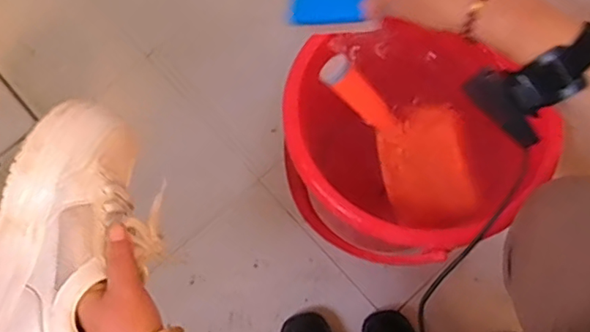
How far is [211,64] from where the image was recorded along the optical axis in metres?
0.983

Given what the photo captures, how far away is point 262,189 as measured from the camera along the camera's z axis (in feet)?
2.999

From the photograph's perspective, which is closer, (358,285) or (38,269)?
(38,269)

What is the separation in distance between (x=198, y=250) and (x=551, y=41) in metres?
0.638

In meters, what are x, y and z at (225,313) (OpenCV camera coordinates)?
(-0.108, 0.228, 0.854)

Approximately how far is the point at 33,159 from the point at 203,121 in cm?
50.1

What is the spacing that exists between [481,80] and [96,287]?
0.337 metres

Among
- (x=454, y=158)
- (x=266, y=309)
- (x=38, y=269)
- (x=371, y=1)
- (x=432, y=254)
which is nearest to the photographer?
(x=38, y=269)

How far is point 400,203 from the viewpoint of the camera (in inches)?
26.12

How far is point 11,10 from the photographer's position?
1.017 meters

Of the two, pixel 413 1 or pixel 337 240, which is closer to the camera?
pixel 413 1

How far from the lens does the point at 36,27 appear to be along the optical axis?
1008mm

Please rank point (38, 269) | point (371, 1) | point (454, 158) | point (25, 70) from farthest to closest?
point (25, 70) > point (454, 158) > point (371, 1) > point (38, 269)

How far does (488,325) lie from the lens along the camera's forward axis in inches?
33.81

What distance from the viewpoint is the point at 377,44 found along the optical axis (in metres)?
0.683

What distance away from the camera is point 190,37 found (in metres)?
1.005

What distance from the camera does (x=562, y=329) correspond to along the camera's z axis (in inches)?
19.45

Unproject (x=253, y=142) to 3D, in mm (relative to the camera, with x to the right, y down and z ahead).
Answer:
(-70, -39, 933)

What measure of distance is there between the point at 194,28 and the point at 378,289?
56.9 cm

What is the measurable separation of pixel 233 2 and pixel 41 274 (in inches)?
28.60

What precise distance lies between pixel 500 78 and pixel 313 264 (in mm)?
515

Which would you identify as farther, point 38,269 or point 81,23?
point 81,23

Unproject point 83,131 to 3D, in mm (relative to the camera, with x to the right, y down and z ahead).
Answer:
(-180, -30, 470)
